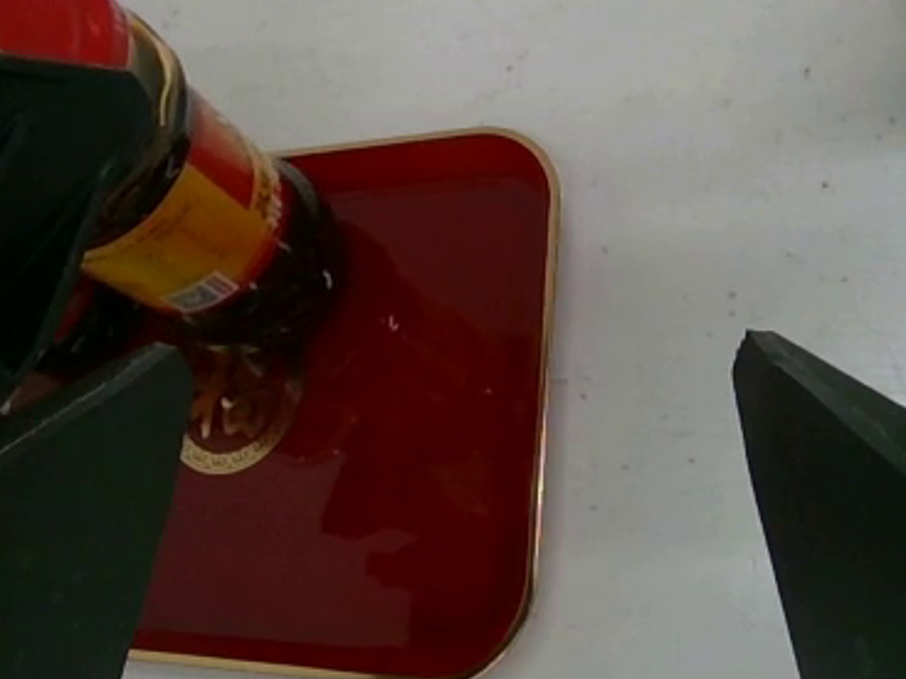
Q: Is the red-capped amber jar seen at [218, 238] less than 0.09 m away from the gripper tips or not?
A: No.
